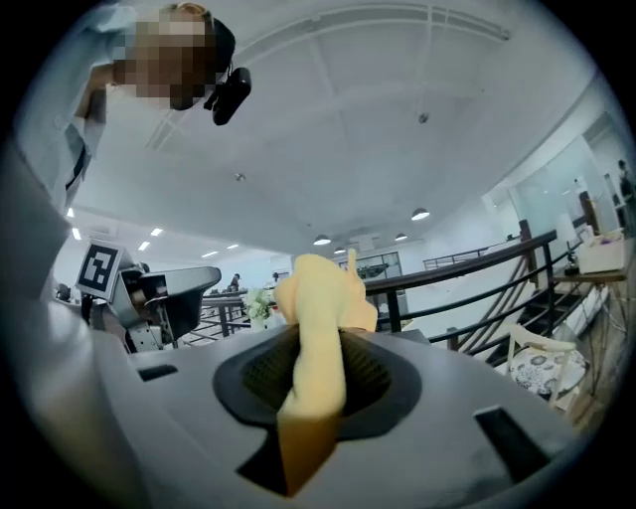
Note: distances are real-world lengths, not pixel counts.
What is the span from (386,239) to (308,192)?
14.927ft

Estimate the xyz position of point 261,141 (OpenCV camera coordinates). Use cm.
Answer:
(-103.8, -196.8, 225.8)

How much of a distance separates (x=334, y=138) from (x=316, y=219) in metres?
3.27

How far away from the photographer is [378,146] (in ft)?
8.76

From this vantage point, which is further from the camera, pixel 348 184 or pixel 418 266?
pixel 418 266

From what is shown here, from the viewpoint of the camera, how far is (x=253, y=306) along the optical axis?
63.7 centimetres

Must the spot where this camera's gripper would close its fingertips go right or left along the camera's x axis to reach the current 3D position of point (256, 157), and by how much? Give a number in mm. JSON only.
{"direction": "left", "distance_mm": 1240}

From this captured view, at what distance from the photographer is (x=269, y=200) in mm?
4056

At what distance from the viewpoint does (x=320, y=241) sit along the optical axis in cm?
449.0

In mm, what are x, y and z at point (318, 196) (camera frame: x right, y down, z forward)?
(-25, -1584, 4223)

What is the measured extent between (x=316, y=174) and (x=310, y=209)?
154.4 cm

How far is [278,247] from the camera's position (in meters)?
4.94

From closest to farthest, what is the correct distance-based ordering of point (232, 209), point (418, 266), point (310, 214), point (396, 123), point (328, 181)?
1. point (396, 123)
2. point (232, 209)
3. point (328, 181)
4. point (310, 214)
5. point (418, 266)

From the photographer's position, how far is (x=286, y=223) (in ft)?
16.52

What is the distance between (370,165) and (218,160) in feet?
10.97

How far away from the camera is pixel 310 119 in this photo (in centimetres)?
201.5

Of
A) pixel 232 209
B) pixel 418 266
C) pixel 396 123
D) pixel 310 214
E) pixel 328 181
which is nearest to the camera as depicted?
pixel 396 123

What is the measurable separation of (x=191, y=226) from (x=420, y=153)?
5.23 meters

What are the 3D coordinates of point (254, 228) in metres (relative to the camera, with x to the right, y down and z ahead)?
(-1.766, -0.613, 3.891)

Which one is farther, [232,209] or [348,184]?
[348,184]

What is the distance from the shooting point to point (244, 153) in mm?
2413

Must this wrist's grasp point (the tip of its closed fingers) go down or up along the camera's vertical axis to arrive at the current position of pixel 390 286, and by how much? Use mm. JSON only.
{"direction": "down", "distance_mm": 148}

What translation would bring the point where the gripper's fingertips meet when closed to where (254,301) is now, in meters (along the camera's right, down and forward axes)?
(-0.301, 0.192, 0.556)

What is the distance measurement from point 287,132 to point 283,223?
299.8 centimetres

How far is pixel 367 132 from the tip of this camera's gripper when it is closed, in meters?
3.33

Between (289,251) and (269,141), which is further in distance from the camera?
(289,251)

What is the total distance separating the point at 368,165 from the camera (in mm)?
3227
